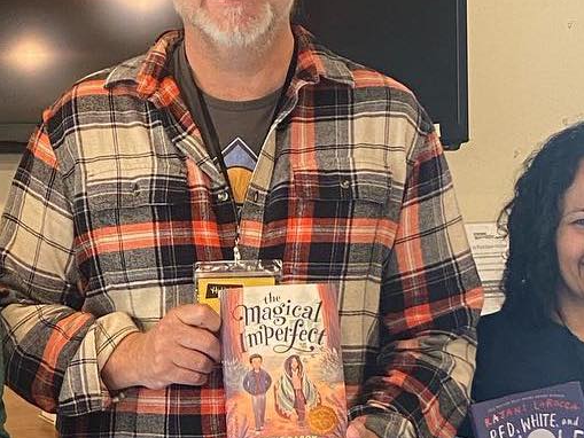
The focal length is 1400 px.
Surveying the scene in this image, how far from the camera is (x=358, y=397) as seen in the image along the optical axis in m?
1.69

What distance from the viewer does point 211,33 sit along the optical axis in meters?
1.67

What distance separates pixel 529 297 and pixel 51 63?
102 centimetres

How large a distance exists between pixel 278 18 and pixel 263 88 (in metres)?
0.09

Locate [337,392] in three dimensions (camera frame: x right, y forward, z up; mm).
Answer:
(51, 1558, -193)

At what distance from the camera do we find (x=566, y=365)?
1793 mm

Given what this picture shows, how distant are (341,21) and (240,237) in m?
1.11

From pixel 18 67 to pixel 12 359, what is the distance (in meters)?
0.88

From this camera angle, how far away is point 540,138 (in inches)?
119

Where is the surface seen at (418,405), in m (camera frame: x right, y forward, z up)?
(0.15, 1.66, -0.22)

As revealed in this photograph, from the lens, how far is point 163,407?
1.64 metres

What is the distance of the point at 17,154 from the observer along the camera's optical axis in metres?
2.47

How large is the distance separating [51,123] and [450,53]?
1.24 meters

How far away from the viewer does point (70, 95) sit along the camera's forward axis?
1724mm

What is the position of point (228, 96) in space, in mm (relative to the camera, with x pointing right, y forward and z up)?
(-78, 1725, 151)

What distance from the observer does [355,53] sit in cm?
270

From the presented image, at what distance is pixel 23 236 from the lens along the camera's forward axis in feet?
5.56

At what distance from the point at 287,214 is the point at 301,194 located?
0.03 metres
